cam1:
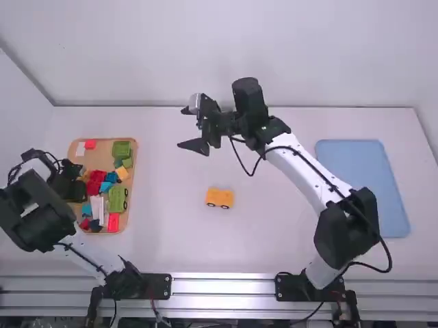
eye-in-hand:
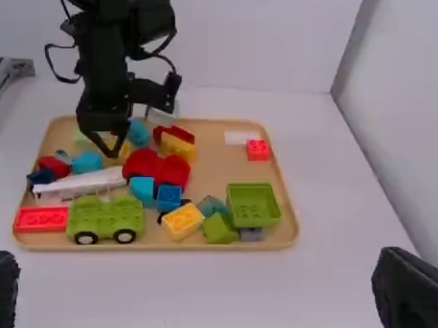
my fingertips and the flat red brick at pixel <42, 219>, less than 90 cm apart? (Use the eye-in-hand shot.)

Yes.

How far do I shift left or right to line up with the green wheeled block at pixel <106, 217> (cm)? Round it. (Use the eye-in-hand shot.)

Left 12 cm.

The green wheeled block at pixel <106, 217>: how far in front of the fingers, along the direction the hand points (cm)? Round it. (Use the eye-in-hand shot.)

32 cm.

